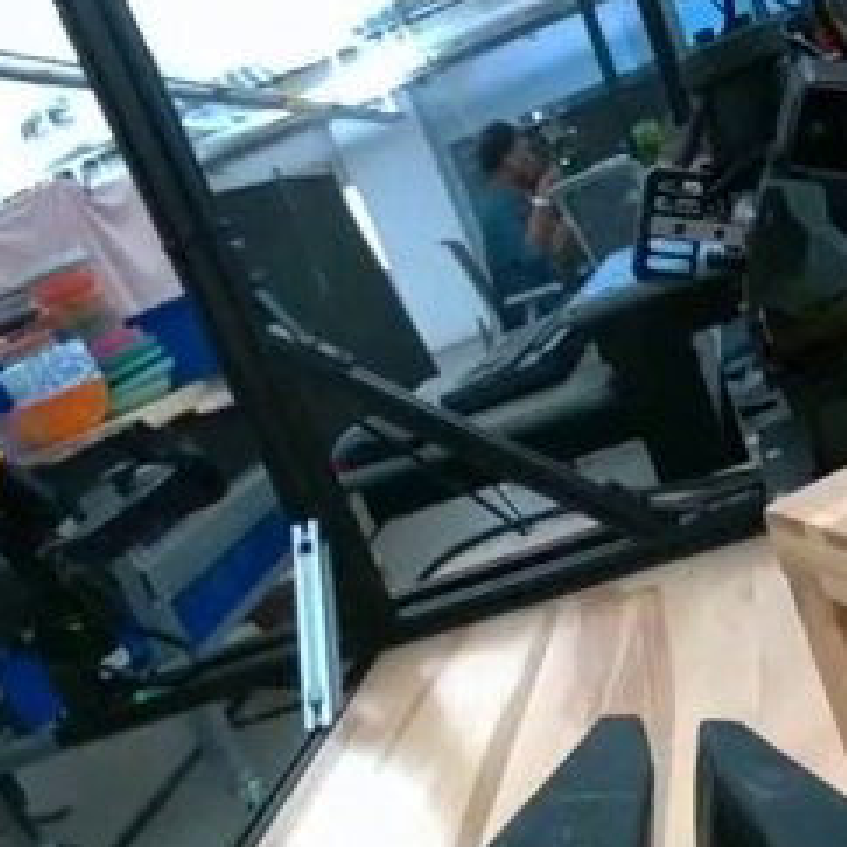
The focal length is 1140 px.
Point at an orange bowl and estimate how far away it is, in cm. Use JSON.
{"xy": [57, 414], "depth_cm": 279.0}
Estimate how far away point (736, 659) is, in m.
0.616
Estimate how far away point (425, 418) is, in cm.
81.6
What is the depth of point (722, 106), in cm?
60.2
